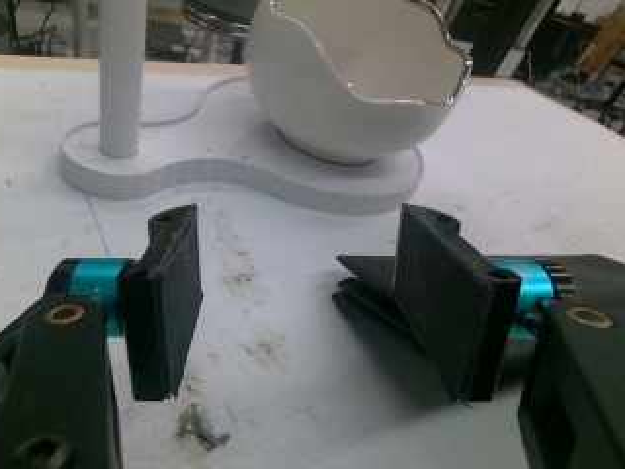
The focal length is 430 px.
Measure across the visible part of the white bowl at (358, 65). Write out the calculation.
True size ≈ 12.8 cm
Opposite edges: (250, 82), (463, 82)
Size in pixels = 463 - 250 = 213 px
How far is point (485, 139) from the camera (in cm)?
42.1
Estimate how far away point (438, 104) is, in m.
0.233
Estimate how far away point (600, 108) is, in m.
3.051
